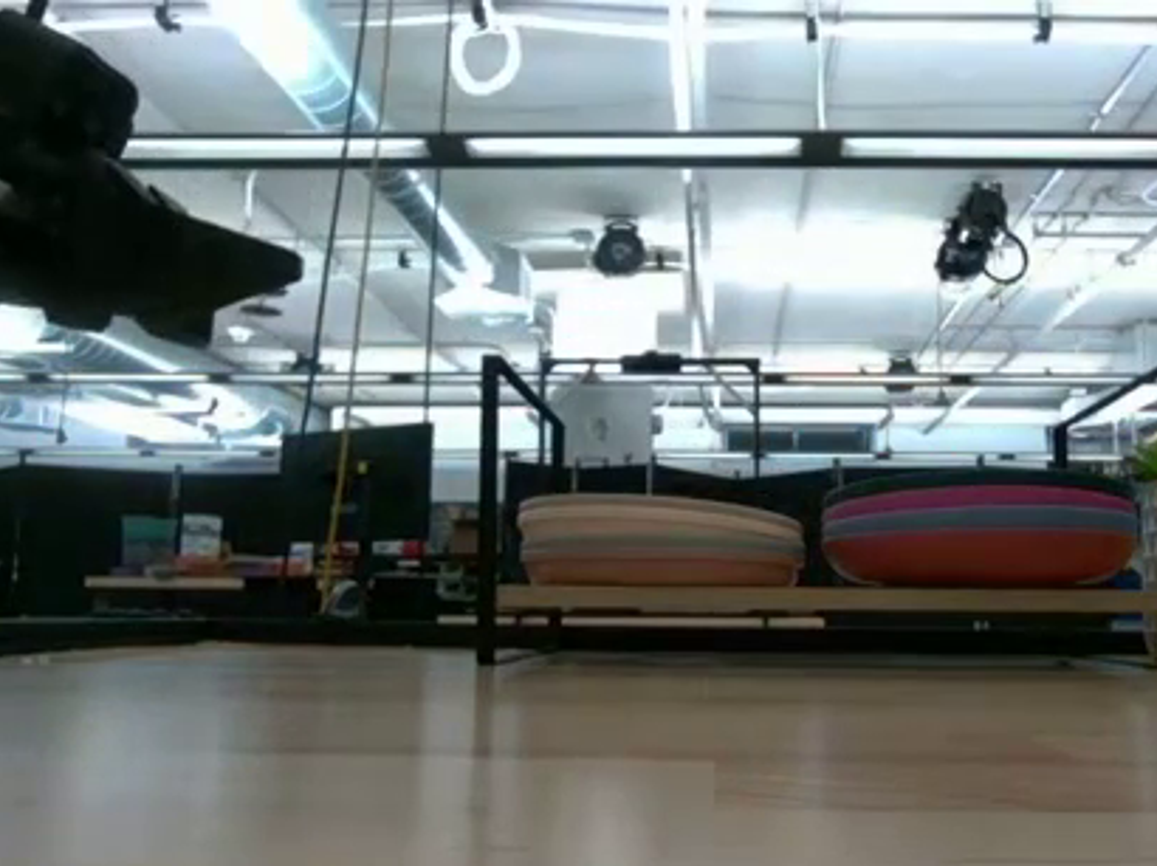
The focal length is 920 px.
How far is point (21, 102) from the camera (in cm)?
36.0
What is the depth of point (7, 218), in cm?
33.8
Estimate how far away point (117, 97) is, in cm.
40.0
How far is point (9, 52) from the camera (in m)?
0.359
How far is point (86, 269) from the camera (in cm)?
35.5
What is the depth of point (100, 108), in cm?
39.4
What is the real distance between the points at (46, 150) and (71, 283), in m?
0.074
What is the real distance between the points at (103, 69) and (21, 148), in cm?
5.5
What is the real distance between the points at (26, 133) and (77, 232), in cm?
5.5
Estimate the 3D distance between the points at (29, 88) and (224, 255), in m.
0.092
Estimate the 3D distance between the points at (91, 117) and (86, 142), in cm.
1.1
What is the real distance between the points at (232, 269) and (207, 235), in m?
0.016
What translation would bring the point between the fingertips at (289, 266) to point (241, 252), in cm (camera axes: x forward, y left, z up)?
-1.1, 1.5, 0.3
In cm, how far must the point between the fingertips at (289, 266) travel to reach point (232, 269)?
2.2
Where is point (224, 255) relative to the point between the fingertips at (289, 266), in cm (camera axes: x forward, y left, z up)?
-1.3, 2.1, 0.1
